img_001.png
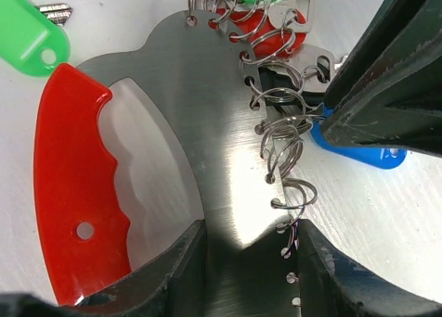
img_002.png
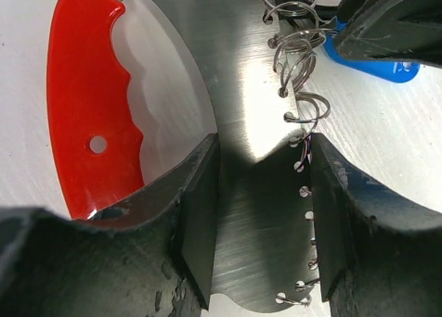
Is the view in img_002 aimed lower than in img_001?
Yes.

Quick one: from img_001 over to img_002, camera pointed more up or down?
Down.

